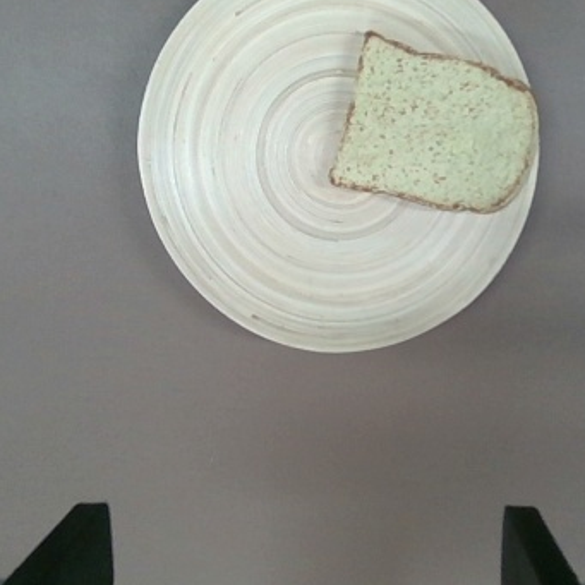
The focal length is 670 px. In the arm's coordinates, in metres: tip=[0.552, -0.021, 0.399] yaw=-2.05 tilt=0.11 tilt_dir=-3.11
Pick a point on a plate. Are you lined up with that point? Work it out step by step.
Plate: at (321, 268)
Going straight down, the gripper lands at: (310, 285)
Error right in the image ≈ 0.009 m
Error up in the image ≈ 0.014 m
Image right, in the arm's axes = (cos(yaw), sin(yaw)) = (cos(-2.05), sin(-2.05)) = (-0.461, -0.887)
Image up, in the arm's axes = (-sin(yaw), cos(yaw)) = (0.887, -0.461)
Move = error right * image right + error up * image up = 0.009 * (-0.461, -0.887) + 0.014 * (0.887, -0.461) = (0.008, -0.014) m
Goal = tip + move = (0.552, -0.021) + (0.008, -0.014) = (0.560, -0.035) m
Length of the move = sqrt(0.008^2 + (-0.014)^2) = 0.016 m
Lined up (within 0.02 m)? 0.016 < 0.02, so yes
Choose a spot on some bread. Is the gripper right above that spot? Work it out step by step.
Bread: at (440, 132)
Going straight down, the gripper lands at: (310, 285)
Error right in the image ≈ 0.100 m
Error up in the image ≈ 0.118 m
Image right, in the arm's axes = (cos(yaw), sin(yaw)) = (cos(-2.05), sin(-2.05)) = (-0.461, -0.887)
Image up, in the arm's axes = (-sin(yaw), cos(yaw)) = (0.887, -0.461)
Move = error right * image right + error up * image up = 0.100 * (-0.461, -0.887) + 0.118 * (0.887, -0.461) = (0.059, -0.143) m
Goal = tip + move = (0.552, -0.021) + (0.059, -0.143) = (0.611, -0.164) m
Length of the move = sqrt(0.059^2 + (-0.143)^2) = 0.155 m
Lined up (within 0.02 m)? 0.155 >= 0.02, so no
